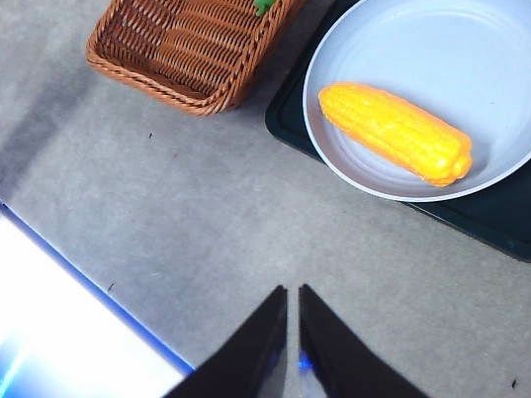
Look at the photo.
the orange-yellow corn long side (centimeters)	13.2
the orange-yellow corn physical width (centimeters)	4.4
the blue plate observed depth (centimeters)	36.6
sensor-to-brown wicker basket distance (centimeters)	47.3
